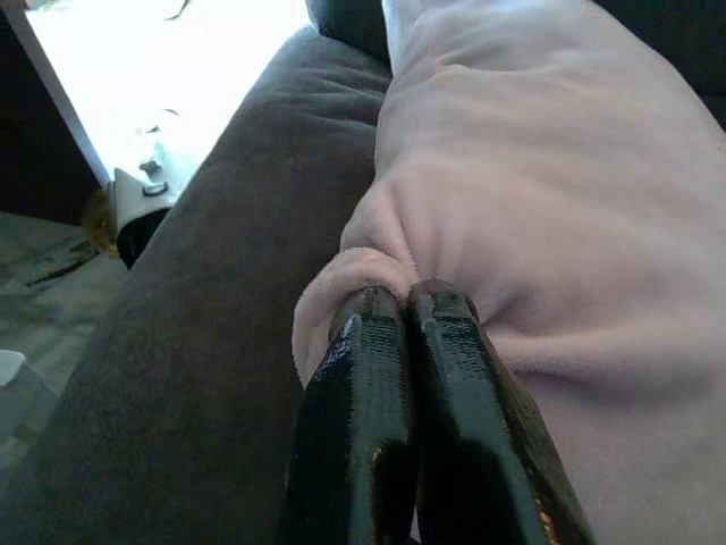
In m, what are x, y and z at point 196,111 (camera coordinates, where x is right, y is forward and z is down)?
(-0.394, 1.068, -0.371)

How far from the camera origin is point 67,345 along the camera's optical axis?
870 mm

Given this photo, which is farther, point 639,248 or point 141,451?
point 141,451

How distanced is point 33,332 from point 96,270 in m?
0.163

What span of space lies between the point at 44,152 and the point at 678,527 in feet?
3.603

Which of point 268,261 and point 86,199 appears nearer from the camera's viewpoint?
point 268,261

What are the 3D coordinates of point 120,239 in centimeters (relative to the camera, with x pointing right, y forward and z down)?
(-43.2, 80.8, -5.8)

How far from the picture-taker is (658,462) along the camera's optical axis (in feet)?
0.311

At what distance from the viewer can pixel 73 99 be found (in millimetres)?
867

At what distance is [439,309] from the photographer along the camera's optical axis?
78mm

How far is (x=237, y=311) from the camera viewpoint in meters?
0.251

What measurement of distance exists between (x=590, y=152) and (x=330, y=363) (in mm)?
142

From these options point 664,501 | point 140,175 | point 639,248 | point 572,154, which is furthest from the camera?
point 140,175

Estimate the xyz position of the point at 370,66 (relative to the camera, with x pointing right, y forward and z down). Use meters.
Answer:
(0.004, 0.487, -0.217)

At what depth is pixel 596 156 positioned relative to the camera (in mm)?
164

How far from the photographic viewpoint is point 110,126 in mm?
979

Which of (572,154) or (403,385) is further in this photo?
(572,154)

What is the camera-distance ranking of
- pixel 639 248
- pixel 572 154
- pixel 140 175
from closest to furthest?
1. pixel 639 248
2. pixel 572 154
3. pixel 140 175

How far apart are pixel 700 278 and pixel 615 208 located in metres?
0.032

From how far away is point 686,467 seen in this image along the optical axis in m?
0.094

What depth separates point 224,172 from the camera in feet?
1.191

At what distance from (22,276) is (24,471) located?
946 millimetres

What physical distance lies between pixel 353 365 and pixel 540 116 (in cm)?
15.6
